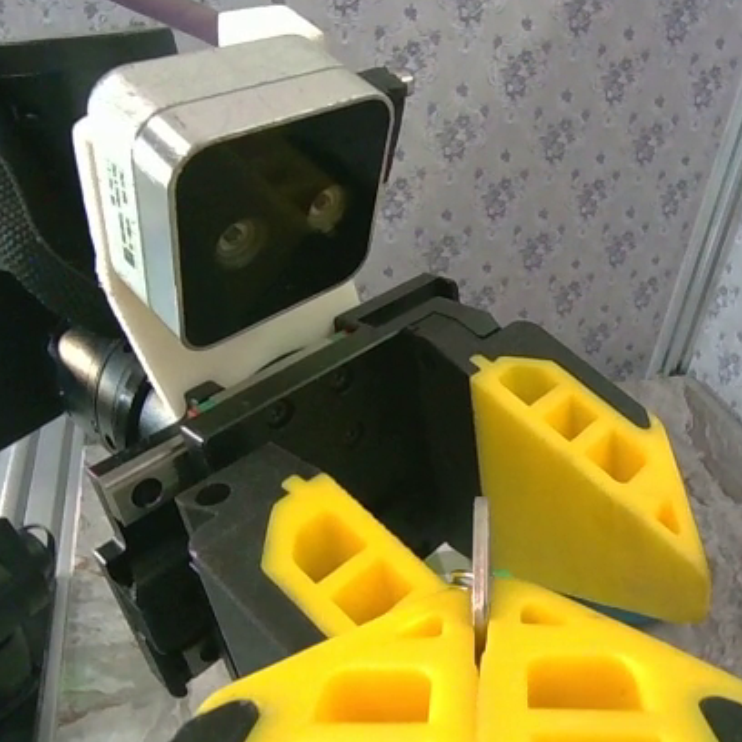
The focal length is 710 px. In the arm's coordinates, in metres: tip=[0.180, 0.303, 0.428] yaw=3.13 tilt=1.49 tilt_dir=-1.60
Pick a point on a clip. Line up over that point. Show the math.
Clip: pixel (479, 575)
Spot straight below the gripper: (476, 620)
Gap right in the image ≈ -0.001 m
Gap up in the image ≈ -0.003 m
Image right, in the arm's axes = (cos(yaw), sin(yaw)) = (cos(3.13), sin(3.13)) = (-1.000, 0.012)
Image up, in the arm's axes = (-sin(yaw), cos(yaw)) = (-0.012, -1.000)
Move = gap right * image right + gap up * image up = -0.001 * (-1.000, 0.012) + (-0.003) * (-0.012, -1.000) = (0.001, 0.003) m
Goal = tip + move = (0.180, 0.303) + (0.001, 0.003) = (0.181, 0.306) m
Distance to move = sqrt(0.001^2 + 0.003^2) = 0.003 m
Lined up before moving (within 0.02 m)? 0.003 < 0.02, so yes
